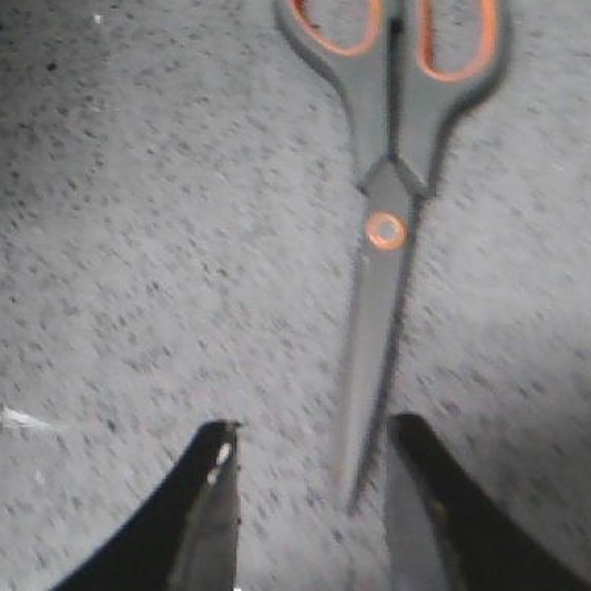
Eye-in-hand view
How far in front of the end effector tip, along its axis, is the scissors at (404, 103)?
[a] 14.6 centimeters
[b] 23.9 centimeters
[a]
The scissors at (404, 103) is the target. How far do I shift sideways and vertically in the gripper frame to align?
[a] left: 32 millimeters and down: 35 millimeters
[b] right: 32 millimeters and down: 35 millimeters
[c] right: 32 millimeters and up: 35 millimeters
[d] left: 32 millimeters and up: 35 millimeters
[c]
